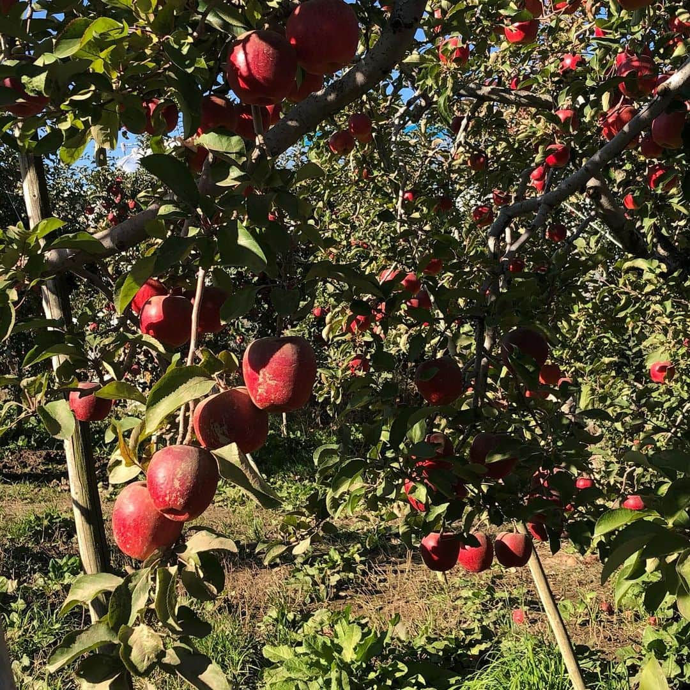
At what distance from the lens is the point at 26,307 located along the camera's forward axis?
3621 millimetres

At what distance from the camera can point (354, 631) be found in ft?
8.82

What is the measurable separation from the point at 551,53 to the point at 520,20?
1.00 m

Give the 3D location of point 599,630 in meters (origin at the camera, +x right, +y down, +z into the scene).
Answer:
(1.30, 1.46, 3.25)

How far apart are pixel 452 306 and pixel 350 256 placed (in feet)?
5.25

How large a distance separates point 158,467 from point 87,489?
995 millimetres

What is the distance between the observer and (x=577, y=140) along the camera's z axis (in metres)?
2.18

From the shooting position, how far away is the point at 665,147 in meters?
1.86

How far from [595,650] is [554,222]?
2.05m

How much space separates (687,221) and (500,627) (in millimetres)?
2151

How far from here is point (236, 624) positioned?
330 centimetres

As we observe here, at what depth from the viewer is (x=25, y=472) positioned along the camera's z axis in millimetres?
6312

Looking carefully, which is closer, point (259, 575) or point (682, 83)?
point (682, 83)

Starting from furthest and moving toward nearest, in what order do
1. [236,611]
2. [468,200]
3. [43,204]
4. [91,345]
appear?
1. [468,200]
2. [236,611]
3. [43,204]
4. [91,345]

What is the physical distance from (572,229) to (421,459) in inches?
134

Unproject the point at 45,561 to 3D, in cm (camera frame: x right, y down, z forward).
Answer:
(-193, 140, 411)

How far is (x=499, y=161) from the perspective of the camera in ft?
9.62

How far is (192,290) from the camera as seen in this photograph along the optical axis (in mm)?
1127

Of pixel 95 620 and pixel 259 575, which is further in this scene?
pixel 259 575

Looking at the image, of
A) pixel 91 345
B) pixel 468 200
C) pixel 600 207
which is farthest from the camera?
pixel 468 200

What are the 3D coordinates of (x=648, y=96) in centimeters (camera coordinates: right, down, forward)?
(93, -76, 195)

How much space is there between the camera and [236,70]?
87 cm

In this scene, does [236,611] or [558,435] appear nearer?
[558,435]
